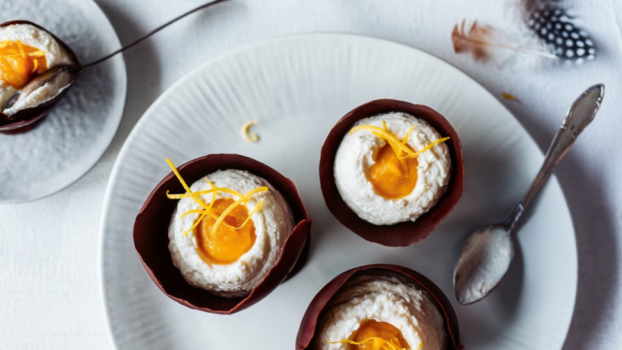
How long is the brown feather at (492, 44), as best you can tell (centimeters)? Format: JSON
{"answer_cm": 5.9}
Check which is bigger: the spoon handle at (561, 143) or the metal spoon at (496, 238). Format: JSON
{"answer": "metal spoon"}
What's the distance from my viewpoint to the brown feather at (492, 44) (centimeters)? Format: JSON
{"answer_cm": 38.7}
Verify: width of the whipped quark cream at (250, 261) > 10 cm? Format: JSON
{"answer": false}
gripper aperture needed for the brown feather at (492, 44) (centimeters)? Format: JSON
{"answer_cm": 1.7}
